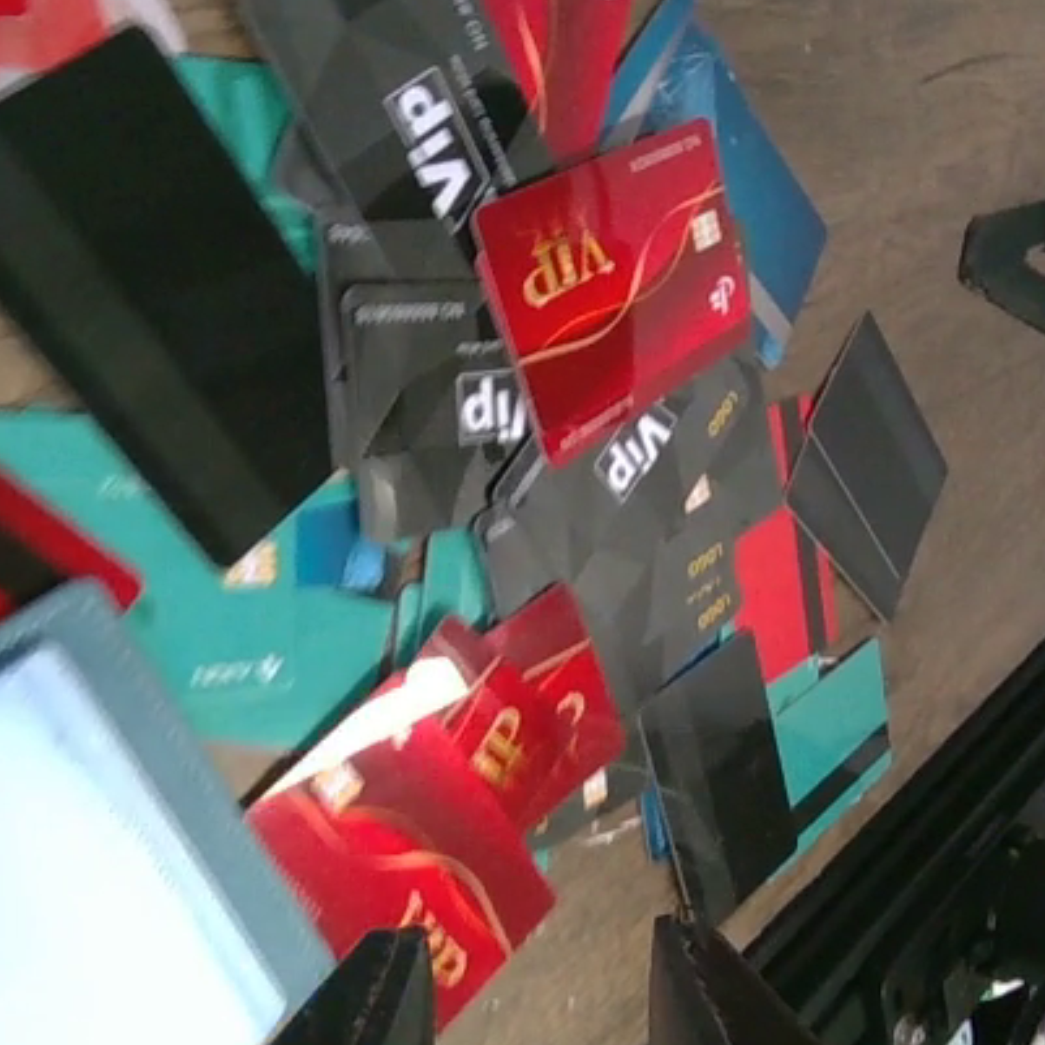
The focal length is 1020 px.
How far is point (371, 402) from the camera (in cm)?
21.5
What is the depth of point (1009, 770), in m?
0.466
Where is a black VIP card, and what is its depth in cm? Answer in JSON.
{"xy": [402, 84], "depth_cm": 20.9}
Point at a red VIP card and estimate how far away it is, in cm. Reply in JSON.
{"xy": [616, 264], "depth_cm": 25.2}
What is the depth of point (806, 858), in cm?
36.3
